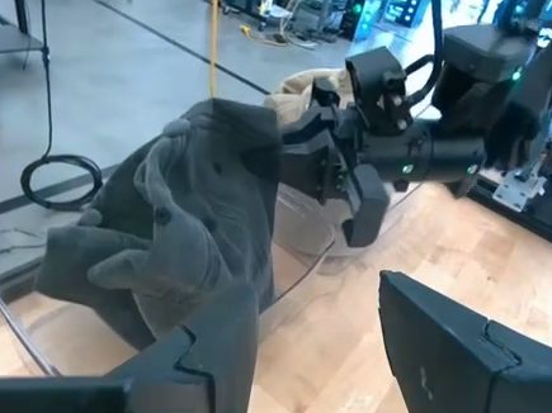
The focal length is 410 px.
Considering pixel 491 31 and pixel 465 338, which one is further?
pixel 491 31

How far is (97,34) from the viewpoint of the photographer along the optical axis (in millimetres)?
3255

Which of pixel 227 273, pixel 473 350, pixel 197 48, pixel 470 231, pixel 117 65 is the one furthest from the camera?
pixel 197 48

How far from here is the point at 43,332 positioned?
348mm

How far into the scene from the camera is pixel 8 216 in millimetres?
1552

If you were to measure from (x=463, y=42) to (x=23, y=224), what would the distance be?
5.442 feet

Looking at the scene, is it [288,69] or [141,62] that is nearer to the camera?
[141,62]

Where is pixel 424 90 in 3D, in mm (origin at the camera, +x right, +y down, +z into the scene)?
(110, -86, 305)

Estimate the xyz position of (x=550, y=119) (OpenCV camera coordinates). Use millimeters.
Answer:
(241, -76, 358)

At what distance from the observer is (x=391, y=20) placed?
4.51 meters

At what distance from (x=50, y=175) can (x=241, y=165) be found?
5.716ft

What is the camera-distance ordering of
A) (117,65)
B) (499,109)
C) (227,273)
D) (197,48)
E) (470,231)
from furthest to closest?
(197,48) → (117,65) → (470,231) → (499,109) → (227,273)

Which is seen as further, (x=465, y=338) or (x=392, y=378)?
(x=392, y=378)

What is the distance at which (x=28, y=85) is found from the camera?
238.6cm

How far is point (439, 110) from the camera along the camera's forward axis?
327mm

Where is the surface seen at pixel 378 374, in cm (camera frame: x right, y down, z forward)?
(9.8, 16.1, 39.0)

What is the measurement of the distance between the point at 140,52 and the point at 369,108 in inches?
128.88

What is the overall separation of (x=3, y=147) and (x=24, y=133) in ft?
0.51

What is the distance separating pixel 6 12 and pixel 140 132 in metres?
1.64

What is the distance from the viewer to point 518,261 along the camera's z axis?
1.961ft

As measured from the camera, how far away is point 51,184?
171.1cm

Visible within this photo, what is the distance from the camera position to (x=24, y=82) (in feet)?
7.83

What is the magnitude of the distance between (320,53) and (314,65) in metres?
0.42
